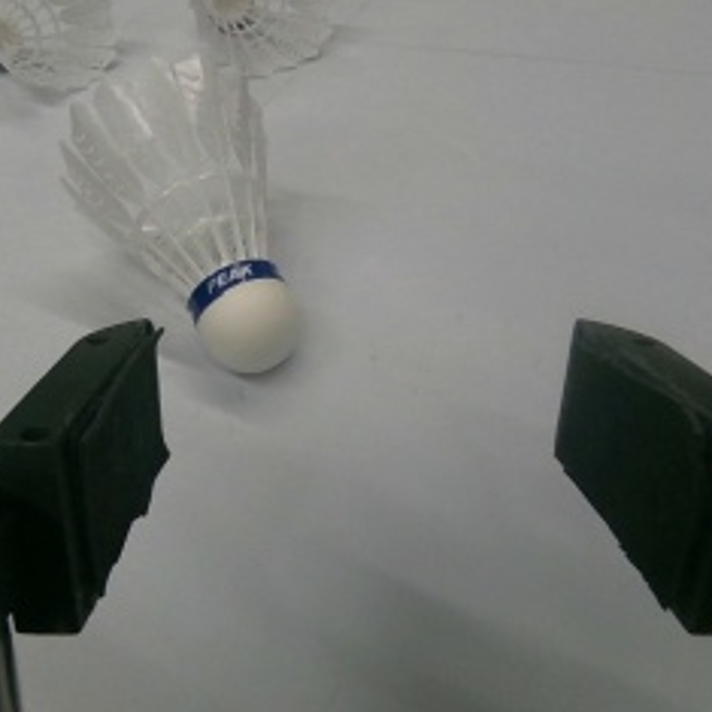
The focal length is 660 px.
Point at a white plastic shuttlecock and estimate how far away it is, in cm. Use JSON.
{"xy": [165, 153], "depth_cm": 16.8}
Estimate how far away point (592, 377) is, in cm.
8.9
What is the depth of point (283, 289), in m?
0.163
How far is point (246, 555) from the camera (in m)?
0.139
